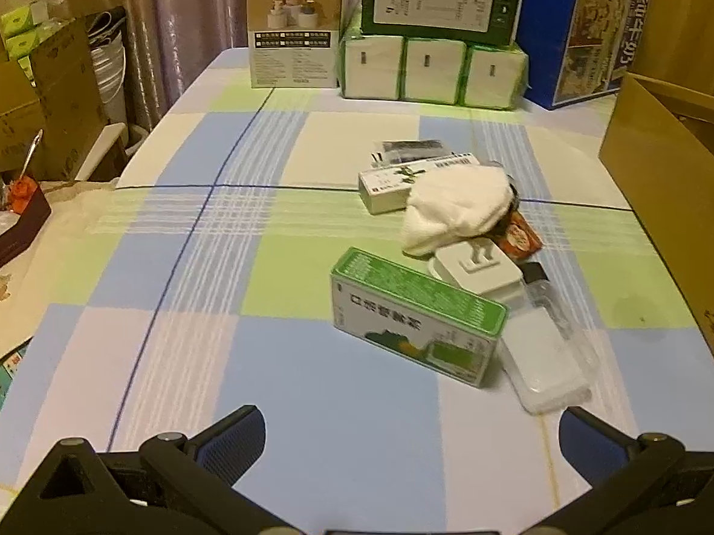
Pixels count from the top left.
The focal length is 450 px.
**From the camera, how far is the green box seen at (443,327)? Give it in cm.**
28.1 cm

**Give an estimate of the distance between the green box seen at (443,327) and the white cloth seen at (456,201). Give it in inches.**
5.2 in

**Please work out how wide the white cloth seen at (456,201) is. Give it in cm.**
9.7 cm

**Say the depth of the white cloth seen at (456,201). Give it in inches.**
14.5 in

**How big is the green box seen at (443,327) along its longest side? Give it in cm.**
11.5 cm

